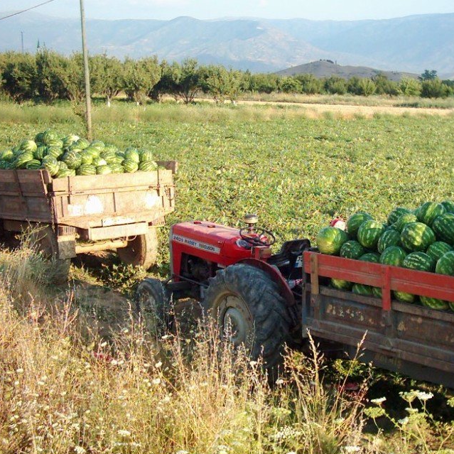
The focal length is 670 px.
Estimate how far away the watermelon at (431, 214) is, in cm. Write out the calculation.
Endpoints: (419, 221), (440, 202)
Real span ≈ 24.4 cm
Apparent span = √((440 - 419)² + (221 - 202)²) = 28 px
Distance from the camera = focal length × real span / apparent span = 670 × 24.4 / 28 = 583.9 cm
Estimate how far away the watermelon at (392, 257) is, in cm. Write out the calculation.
Endpoints: (379, 256), (405, 256)
Real span ≈ 21.4 cm
Apparent span = 405 - 379 = 26 px
Distance from the camera = focal length × real span / apparent span = 670 × 21.4 / 26 = 551.5 cm
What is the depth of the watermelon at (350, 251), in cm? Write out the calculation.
Endpoints: (339, 252), (365, 252)
Real span ≈ 23.4 cm
Apparent span = 365 - 339 = 26 px
Distance from the camera = focal length × real span / apparent span = 670 × 23.4 / 26 = 603.0 cm
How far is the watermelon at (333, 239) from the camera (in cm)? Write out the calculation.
Endpoints: (315, 239), (347, 239)
Real span ≈ 28.8 cm
Apparent span = 347 - 315 = 32 px
Distance from the camera = focal length × real span / apparent span = 670 × 28.8 / 32 = 603.0 cm
